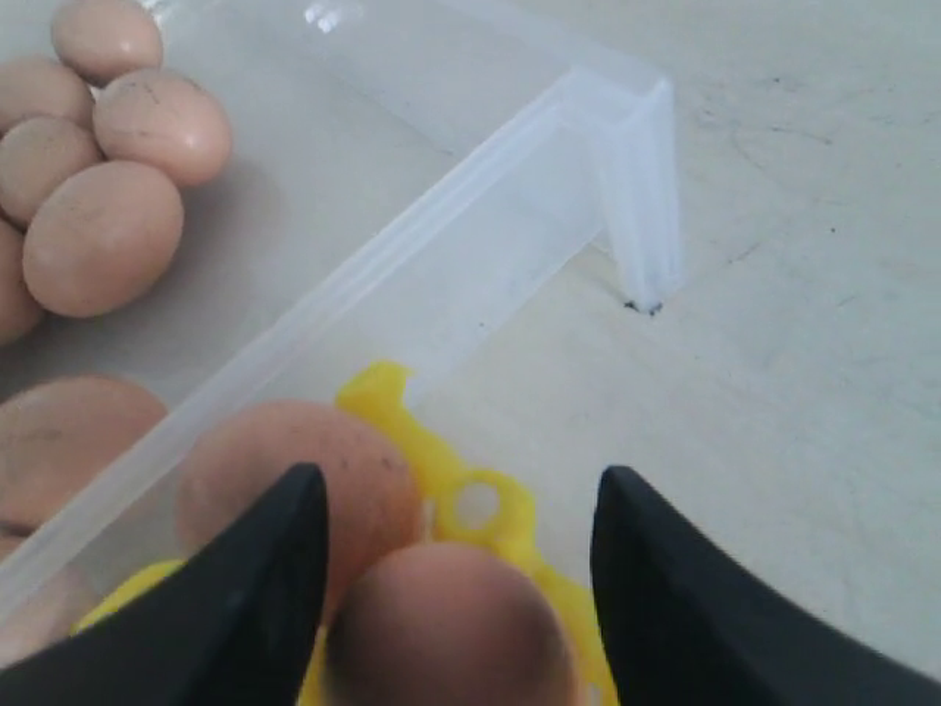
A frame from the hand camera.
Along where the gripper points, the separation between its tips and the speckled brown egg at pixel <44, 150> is 0.17 m.
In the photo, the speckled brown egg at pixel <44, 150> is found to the left of the gripper.
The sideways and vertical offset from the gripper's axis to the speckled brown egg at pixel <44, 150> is 0.15 m left and 0.04 m up.
